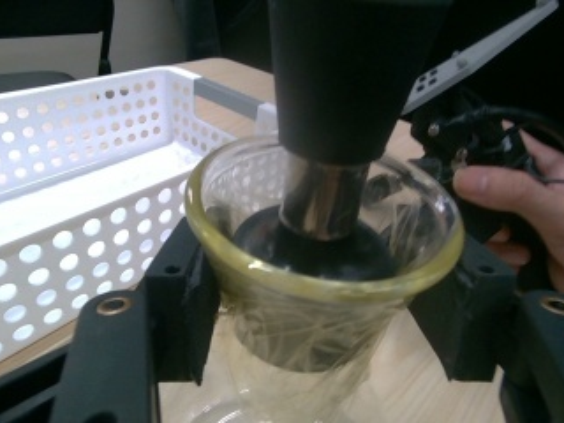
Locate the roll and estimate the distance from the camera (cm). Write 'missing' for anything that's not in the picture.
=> missing
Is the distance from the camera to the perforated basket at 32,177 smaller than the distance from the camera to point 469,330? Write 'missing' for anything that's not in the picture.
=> No.
